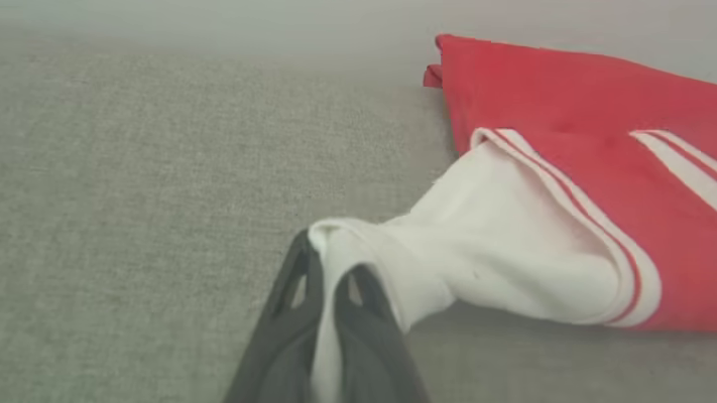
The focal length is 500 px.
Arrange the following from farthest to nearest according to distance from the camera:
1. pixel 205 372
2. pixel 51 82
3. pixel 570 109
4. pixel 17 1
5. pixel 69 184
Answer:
pixel 17 1 > pixel 570 109 > pixel 51 82 > pixel 69 184 > pixel 205 372

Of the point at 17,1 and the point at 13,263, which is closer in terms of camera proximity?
the point at 13,263

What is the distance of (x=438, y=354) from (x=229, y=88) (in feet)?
0.527

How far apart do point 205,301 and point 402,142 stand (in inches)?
4.87

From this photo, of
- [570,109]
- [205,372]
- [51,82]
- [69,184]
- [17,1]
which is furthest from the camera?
[17,1]

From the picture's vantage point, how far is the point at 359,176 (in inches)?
8.21

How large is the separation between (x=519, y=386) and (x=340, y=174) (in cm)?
10.4

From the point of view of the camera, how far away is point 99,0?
0.384 metres

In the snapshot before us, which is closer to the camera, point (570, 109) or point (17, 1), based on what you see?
point (570, 109)

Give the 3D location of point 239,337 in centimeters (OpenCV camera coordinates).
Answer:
(-3.5, 4.0, 14.4)

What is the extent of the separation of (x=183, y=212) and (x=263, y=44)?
0.906 feet

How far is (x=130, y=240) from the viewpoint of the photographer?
16.0cm

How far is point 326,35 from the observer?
0.408 metres

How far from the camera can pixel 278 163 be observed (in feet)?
0.668

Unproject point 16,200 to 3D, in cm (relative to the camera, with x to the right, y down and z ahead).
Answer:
(-11.5, 0.0, 16.1)

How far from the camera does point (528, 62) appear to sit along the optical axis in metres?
0.278

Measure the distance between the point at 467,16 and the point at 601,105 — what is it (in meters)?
0.172

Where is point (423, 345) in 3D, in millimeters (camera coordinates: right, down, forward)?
(20, 45, 155)

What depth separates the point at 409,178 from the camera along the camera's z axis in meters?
0.214

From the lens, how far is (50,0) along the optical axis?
15.05 inches

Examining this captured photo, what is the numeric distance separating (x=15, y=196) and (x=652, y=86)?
0.311 meters

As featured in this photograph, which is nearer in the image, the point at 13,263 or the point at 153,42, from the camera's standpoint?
the point at 13,263

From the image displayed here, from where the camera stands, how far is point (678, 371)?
16.9cm
